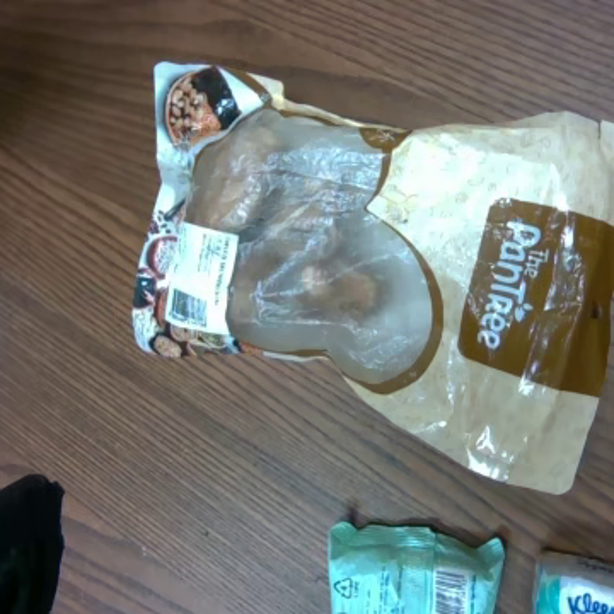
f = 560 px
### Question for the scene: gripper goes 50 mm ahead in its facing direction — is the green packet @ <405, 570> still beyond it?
yes

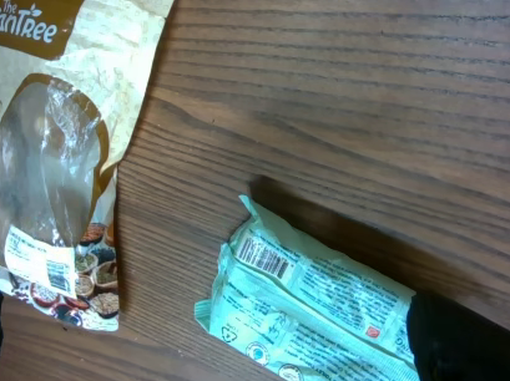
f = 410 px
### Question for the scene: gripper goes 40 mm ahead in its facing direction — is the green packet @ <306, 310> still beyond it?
yes

